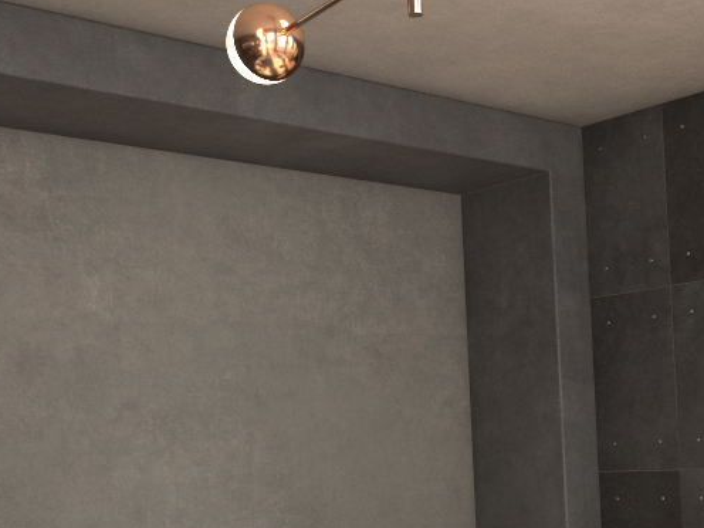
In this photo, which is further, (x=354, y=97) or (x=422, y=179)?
(x=422, y=179)

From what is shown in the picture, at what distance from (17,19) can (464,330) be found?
340 centimetres

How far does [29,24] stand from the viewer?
5334 millimetres

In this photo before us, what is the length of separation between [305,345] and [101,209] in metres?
1.35

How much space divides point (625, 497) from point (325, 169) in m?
2.50

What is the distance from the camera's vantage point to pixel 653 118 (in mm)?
7045

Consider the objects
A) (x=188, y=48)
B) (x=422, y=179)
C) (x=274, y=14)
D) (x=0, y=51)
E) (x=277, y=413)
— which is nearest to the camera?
(x=274, y=14)

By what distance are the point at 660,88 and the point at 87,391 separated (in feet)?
11.0

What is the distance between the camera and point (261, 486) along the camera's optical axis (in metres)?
6.57

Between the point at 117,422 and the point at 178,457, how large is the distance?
1.23 ft

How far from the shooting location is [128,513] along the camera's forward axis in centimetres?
607

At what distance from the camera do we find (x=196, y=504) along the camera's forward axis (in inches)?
249

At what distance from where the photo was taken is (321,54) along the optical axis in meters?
6.04

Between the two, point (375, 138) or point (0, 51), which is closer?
point (0, 51)

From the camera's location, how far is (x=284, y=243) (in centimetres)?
690

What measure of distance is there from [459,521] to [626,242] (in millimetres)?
1932

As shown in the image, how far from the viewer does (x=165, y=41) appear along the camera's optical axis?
18.8 feet

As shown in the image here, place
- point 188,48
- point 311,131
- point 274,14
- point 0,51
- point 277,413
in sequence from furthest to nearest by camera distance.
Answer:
point 277,413 > point 311,131 > point 188,48 > point 0,51 > point 274,14

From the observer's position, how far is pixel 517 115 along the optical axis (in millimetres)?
7119

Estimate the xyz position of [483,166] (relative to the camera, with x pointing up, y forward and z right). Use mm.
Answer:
(538, 7074, 736)

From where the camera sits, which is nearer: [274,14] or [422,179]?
[274,14]

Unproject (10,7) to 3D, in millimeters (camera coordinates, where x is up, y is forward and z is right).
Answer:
(1016, 5296, -1364)

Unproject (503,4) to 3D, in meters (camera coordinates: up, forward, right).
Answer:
(1.09, 5.45, 0.65)
